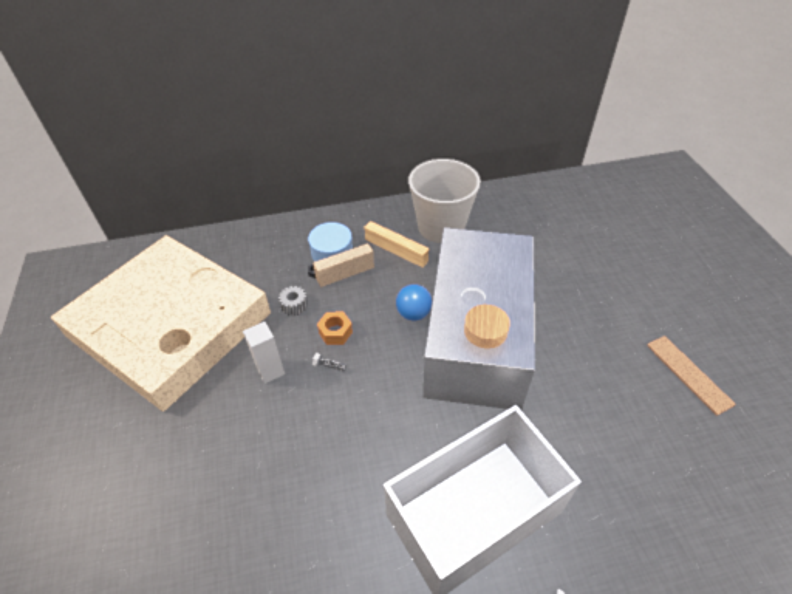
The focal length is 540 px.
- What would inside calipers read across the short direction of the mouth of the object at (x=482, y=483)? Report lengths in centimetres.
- Approximately 7 cm
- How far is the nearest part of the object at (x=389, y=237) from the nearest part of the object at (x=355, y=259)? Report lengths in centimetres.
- Approximately 3 cm
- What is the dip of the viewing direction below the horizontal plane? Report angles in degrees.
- Approximately 49°
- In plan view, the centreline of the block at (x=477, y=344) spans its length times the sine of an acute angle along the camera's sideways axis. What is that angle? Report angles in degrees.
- Approximately 10°
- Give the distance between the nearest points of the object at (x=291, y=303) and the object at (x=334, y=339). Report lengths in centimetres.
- Approximately 3 cm
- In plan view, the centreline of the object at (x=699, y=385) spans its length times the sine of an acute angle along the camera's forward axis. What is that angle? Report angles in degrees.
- Approximately 63°
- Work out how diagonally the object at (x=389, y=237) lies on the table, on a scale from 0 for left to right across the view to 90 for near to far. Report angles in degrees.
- Approximately 35°
